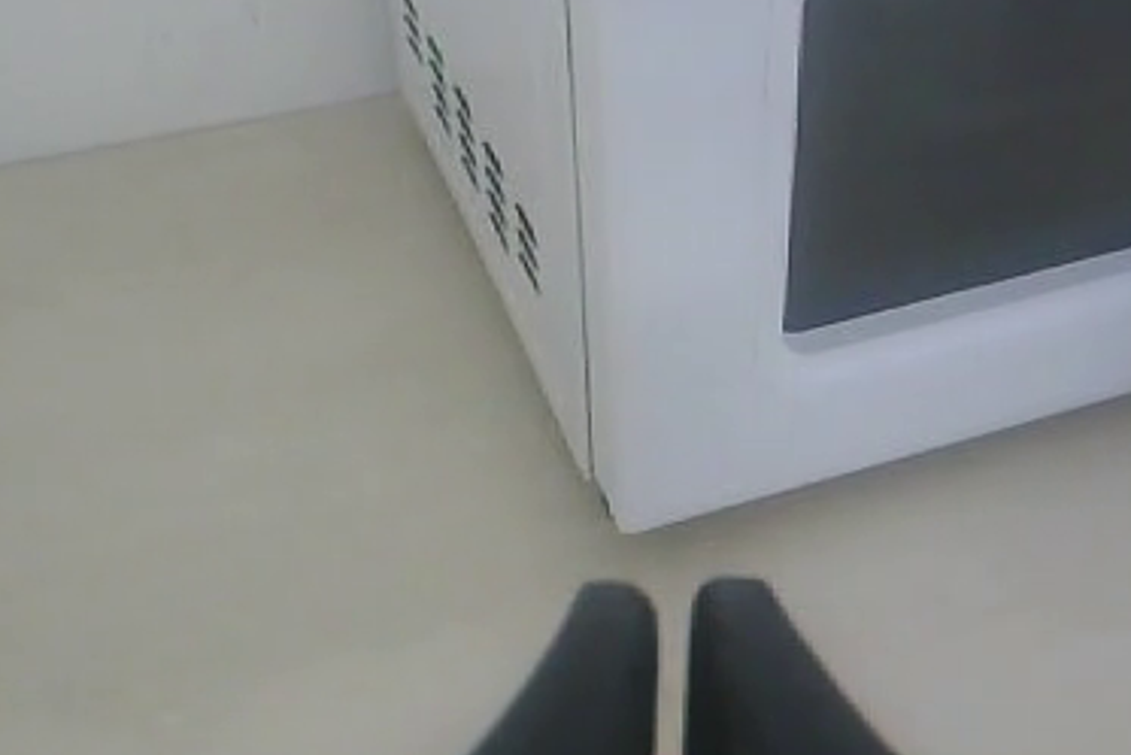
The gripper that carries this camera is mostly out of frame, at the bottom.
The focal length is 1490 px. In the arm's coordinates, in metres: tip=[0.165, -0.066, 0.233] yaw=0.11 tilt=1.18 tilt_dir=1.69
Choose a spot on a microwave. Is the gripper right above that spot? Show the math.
Microwave: at (911, 71)
Going straight down, the gripper lands: below the image
Offset right in the image: about 0.054 m
Offset up in the image: about 0.261 m
Image right, in the arm's axes = (cos(yaw), sin(yaw)) = (cos(0.11), sin(0.11)) = (0.994, 0.110)
Image up, in the arm's axes = (-sin(yaw), cos(yaw)) = (-0.110, 0.994)
Move = offset right * image right + offset up * image up = 0.054 * (0.994, 0.110) + 0.261 * (-0.110, 0.994) = (0.025, 0.265) m
Target = tip + move = (0.165, -0.066) + (0.025, 0.265) = (0.190, 0.199) m
Distance to move = sqrt(0.025^2 + 0.265^2) = 0.266 m
Lined up (within 0.02 m)? 0.266 >= 0.02, so no
